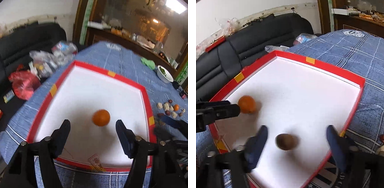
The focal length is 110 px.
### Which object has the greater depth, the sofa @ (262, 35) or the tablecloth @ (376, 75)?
the sofa

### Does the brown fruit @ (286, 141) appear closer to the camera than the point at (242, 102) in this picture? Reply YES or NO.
YES

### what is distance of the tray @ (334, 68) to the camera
20.1 centimeters

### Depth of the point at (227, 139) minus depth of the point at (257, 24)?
-70.6 centimeters

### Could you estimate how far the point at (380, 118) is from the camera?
12.7 centimeters

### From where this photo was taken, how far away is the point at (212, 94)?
84.4 centimeters

